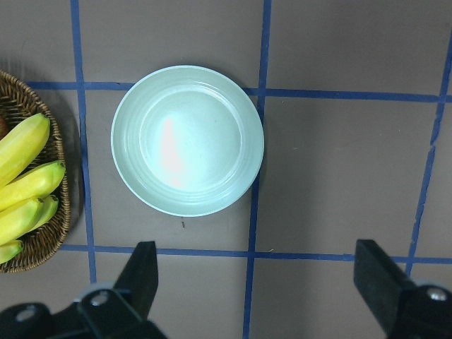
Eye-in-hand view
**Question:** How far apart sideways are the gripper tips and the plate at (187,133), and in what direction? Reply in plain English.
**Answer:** About 3.1 inches to the left.

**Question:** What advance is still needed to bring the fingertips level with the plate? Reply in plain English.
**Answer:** 11.7 inches from the fingertips.

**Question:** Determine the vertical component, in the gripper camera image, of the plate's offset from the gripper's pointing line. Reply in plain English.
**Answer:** 1.0 inches up.

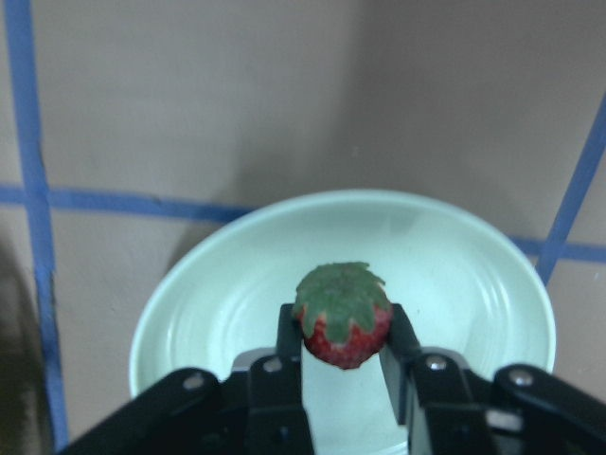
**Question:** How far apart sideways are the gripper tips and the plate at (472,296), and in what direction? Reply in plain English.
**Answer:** About 2.6 inches to the right.

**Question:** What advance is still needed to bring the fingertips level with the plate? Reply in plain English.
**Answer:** 2.2 inches from the fingertips.

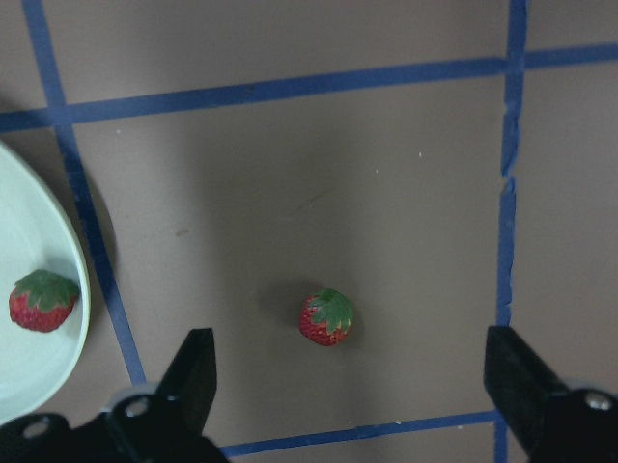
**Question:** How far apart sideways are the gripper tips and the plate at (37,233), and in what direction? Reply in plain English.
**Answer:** About 6.6 inches to the left.

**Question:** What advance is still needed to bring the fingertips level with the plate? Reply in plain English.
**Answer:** 3.6 inches from the fingertips.

